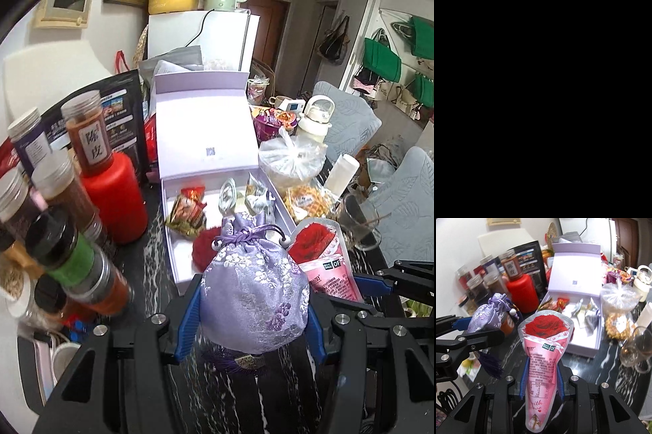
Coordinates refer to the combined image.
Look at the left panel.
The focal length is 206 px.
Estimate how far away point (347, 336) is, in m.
0.063
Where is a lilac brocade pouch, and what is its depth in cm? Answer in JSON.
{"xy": [256, 294], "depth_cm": 8.7}
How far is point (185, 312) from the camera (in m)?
0.082
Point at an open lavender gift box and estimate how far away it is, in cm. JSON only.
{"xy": [215, 187], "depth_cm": 45.0}
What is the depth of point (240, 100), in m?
0.439
